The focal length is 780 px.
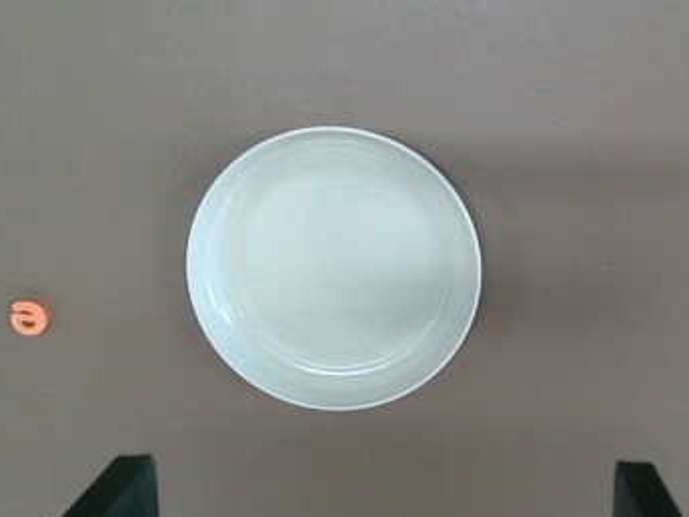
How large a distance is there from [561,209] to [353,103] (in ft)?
0.527

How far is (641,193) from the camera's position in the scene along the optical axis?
512 mm

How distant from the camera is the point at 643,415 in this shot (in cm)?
55.1

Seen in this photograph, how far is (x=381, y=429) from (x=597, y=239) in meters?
0.210

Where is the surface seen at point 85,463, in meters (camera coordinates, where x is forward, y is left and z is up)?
(0.619, 0.191, -0.152)

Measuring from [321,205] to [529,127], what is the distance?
0.153 m

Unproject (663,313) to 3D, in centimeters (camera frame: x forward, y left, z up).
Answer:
(53.1, -22.6, -4.0)

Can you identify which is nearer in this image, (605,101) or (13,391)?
(605,101)

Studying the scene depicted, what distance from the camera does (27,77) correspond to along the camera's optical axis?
21.63 inches

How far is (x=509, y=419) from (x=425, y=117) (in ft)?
0.748

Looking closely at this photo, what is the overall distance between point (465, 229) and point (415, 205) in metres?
0.040

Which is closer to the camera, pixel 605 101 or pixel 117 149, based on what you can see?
pixel 605 101

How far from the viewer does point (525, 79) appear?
19.84 inches

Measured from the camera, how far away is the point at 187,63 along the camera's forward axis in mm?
532

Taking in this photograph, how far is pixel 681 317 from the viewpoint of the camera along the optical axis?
1.739 feet

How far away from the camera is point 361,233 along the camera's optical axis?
543 millimetres

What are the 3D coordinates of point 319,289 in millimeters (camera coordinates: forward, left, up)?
(557, 16, -21)

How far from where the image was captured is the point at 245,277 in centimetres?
56.0

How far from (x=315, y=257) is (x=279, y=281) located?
0.031 m

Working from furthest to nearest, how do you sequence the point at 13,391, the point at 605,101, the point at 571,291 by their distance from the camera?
the point at 13,391
the point at 571,291
the point at 605,101

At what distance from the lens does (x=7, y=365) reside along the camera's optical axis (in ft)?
1.989

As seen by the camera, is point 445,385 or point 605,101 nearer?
point 605,101

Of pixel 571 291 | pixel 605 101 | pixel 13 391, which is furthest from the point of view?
pixel 13 391
